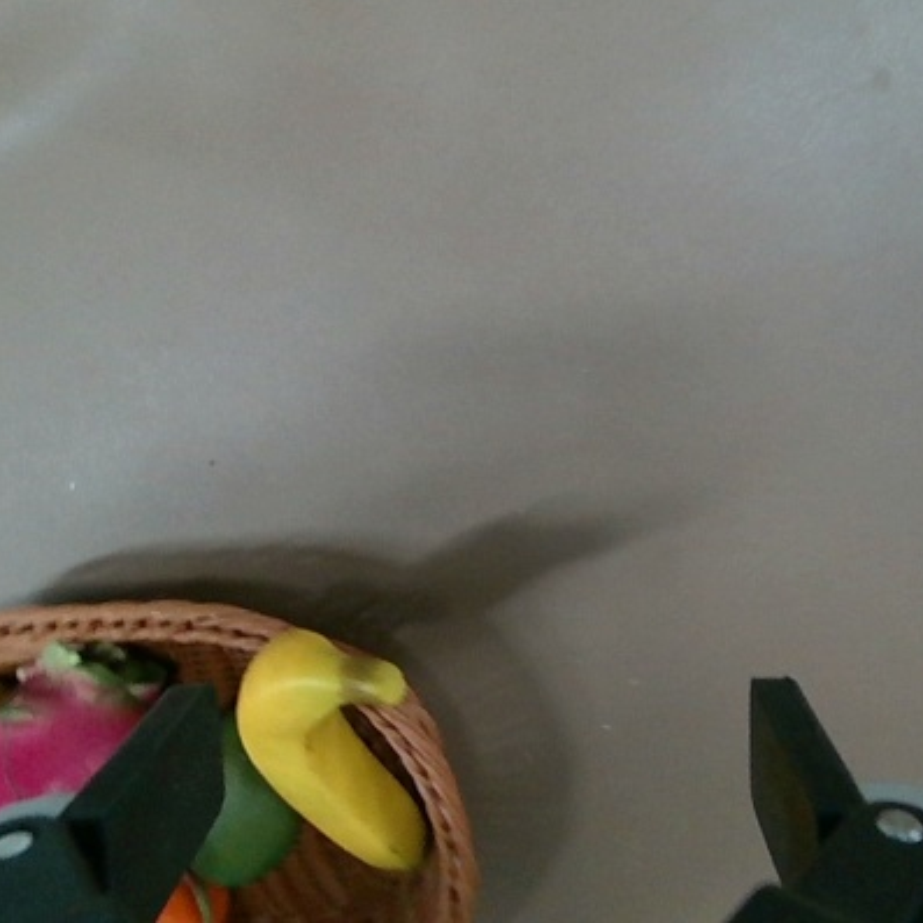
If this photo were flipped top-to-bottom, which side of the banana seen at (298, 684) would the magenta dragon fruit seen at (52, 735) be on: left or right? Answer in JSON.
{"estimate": "left"}

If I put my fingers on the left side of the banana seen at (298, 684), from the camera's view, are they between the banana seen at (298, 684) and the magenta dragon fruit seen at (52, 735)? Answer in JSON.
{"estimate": "yes"}

